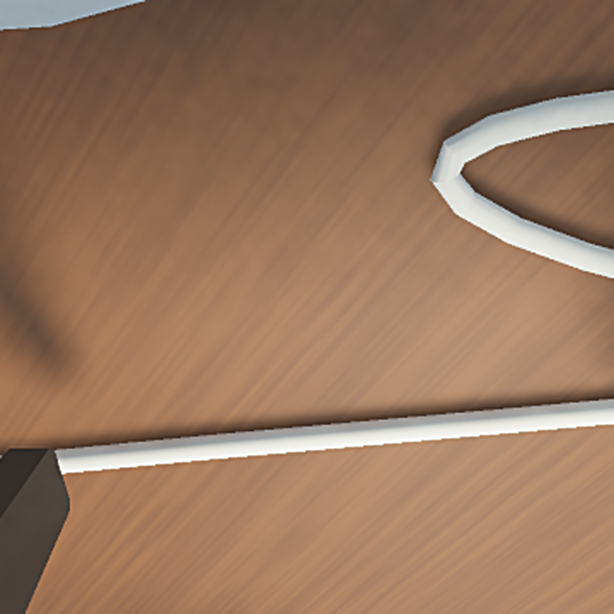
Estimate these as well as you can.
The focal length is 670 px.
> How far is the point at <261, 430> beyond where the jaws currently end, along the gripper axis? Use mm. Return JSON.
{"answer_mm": 17}
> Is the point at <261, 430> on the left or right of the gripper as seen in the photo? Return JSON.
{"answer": "left"}
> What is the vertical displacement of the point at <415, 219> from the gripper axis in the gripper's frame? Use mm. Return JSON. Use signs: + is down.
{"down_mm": -32}
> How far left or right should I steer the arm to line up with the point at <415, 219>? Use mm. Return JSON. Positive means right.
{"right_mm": 7}
